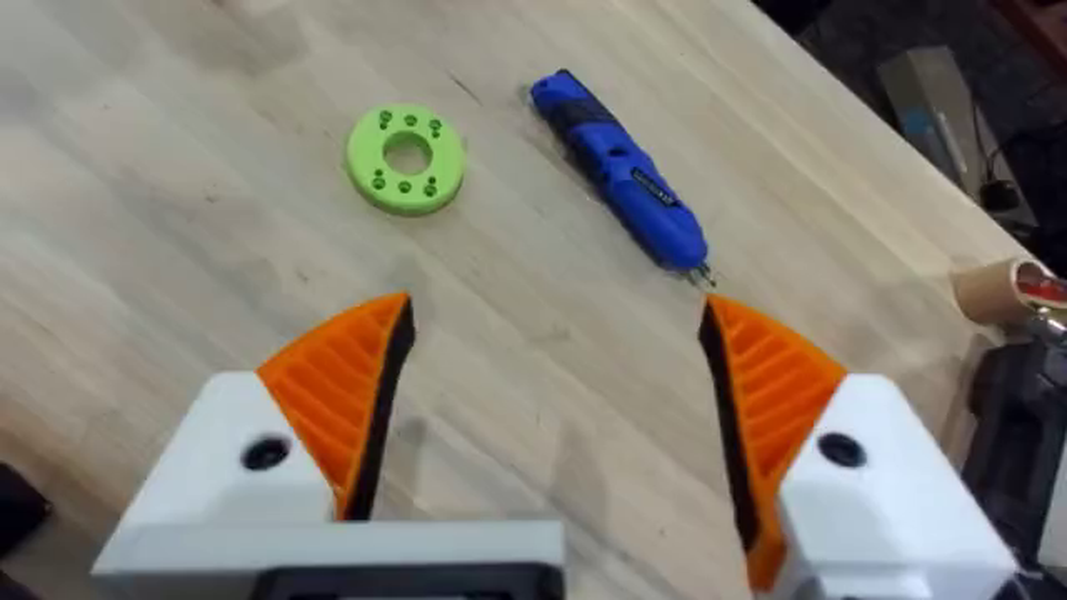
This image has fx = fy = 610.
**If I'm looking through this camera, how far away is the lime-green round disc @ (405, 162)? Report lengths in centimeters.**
48.6cm

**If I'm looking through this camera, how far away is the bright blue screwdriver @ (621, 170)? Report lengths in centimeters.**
49.7cm

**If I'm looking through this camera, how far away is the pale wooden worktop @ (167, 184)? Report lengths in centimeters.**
43.7cm

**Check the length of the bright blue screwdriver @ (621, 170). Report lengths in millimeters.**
223mm

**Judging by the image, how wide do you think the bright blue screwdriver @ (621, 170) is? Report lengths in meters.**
0.052m

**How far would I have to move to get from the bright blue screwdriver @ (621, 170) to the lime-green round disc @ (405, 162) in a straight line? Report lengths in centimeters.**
17.3cm

